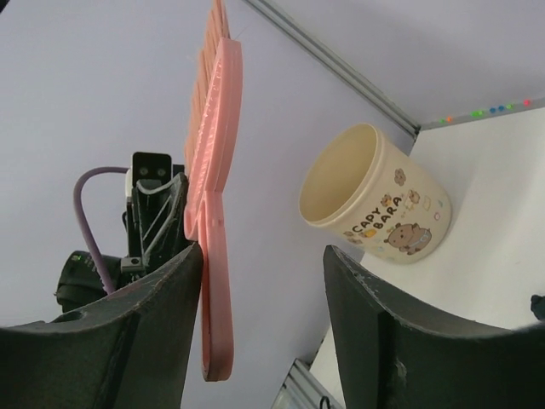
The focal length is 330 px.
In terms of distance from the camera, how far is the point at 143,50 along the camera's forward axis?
719 mm

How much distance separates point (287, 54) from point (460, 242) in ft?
1.937

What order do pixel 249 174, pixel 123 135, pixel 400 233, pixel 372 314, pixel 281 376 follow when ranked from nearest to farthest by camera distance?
1. pixel 372 314
2. pixel 400 233
3. pixel 123 135
4. pixel 249 174
5. pixel 281 376

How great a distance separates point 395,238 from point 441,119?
438 millimetres

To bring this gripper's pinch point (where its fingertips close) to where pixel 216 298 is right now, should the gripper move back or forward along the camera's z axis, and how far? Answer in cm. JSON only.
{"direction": "back", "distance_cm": 2.2}

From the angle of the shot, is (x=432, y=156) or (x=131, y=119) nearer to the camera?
(x=131, y=119)

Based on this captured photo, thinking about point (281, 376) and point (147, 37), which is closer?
point (147, 37)

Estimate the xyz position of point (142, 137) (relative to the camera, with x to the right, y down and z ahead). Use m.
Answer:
(-0.284, -0.152, 0.727)

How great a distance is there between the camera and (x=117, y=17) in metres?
0.697

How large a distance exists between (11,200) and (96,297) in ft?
1.604

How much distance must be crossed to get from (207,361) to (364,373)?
6.0cm

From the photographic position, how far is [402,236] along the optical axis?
0.648 metres

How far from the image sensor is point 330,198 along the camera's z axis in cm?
79.5

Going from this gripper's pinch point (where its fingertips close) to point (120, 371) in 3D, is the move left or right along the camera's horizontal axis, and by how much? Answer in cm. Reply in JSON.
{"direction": "left", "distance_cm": 2.6}

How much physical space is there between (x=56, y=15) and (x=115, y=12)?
0.110 m

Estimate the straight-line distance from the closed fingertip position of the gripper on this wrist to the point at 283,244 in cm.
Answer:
71.0

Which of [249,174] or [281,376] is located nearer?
[249,174]

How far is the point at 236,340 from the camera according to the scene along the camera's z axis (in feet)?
2.701

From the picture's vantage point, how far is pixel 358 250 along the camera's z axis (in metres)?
0.895

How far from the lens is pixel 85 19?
67.8 centimetres

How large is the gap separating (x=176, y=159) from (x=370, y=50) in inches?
20.55

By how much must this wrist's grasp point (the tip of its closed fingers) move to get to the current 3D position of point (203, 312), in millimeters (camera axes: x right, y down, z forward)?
(-23, 21, -18)

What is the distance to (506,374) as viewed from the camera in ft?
0.137

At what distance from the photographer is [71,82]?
2.218 feet

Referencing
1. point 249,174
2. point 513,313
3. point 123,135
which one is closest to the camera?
point 513,313

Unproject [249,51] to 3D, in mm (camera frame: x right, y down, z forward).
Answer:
(-54, -374, 797)

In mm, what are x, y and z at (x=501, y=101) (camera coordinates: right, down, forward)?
(509, -234, 731)
